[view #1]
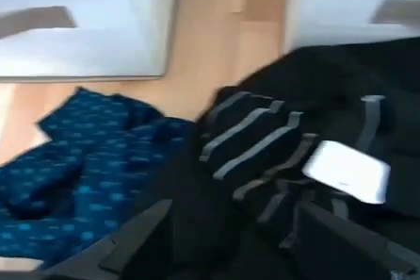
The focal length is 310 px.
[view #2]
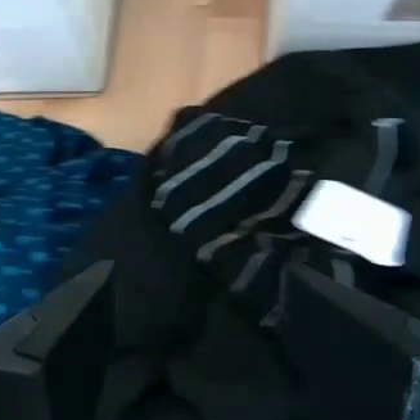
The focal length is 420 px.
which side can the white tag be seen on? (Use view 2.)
right

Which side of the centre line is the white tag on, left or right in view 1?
right

